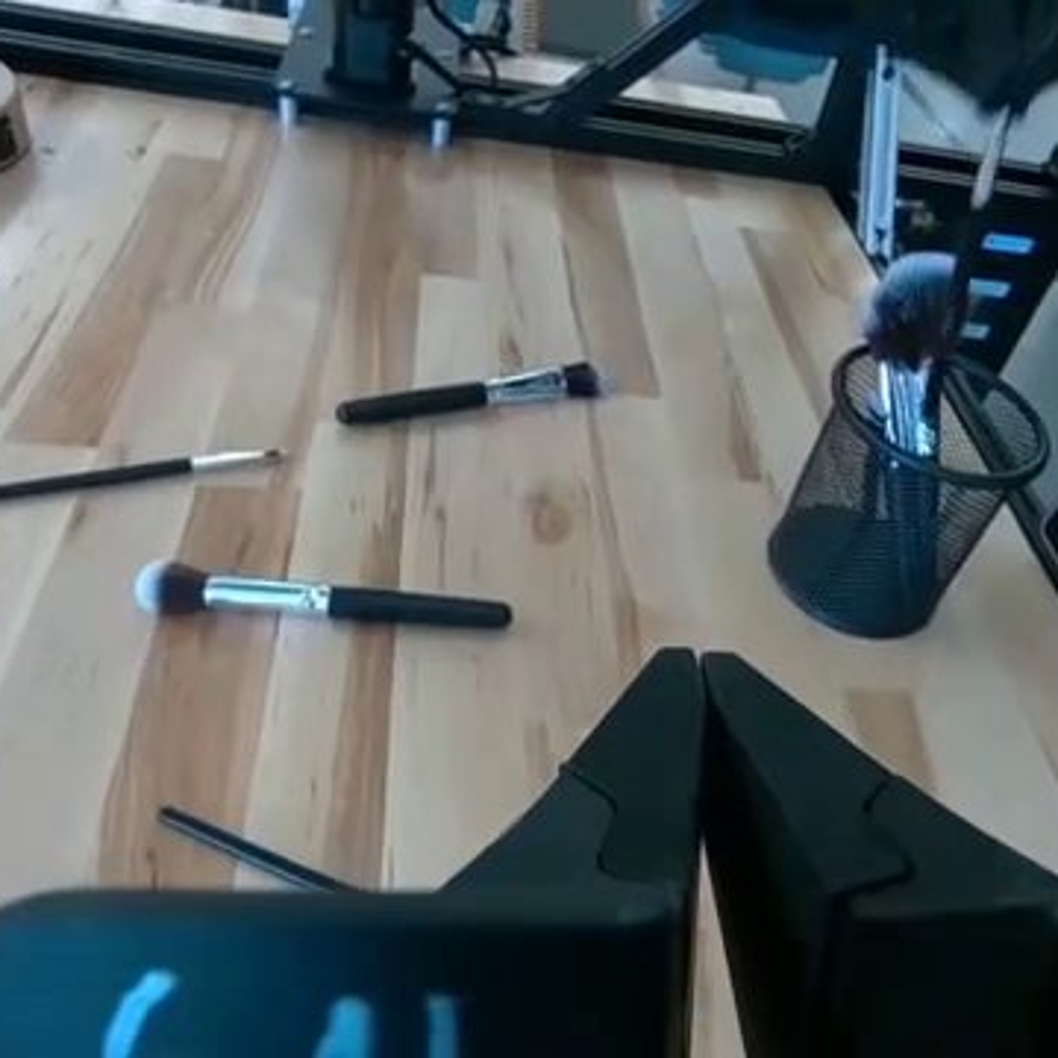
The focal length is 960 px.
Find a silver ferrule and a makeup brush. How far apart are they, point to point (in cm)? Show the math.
Silver ferrule: at (236, 592), depth ≈ 36.3 cm
Makeup brush: at (177, 589), depth ≈ 35.6 cm
Offset across the image ≈ 1.9 cm
Depth offset = 36.3 - 35.6 = 0.7 cm
Straight-line distance = √(offset across the image² + depth offset²) = √(1.9² + 0.7²) = 2.0 cm
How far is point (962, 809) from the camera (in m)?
0.36
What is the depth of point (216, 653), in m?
0.35
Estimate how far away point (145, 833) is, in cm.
29.9
